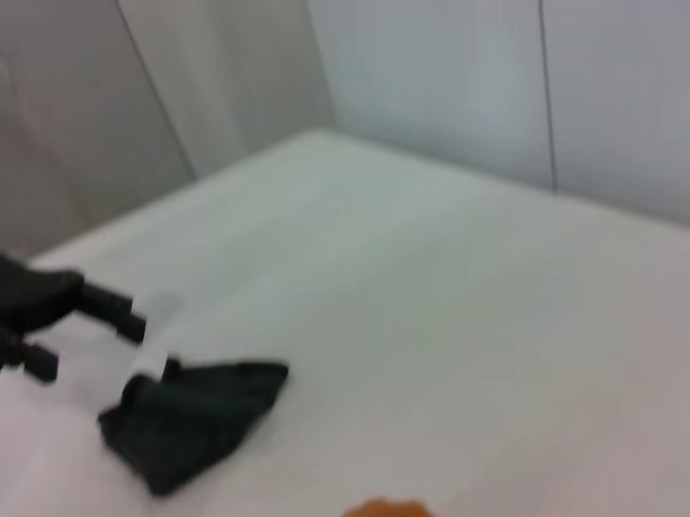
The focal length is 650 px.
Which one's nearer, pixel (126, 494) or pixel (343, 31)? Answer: Pixel (126, 494).
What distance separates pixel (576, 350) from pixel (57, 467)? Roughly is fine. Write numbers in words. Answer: Thirty-six centimetres.
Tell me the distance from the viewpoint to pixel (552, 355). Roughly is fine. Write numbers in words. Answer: Forty-three centimetres.
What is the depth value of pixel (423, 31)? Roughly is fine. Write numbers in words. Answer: Seventy-one centimetres.
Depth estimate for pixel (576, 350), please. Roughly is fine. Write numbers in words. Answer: Forty-three centimetres.
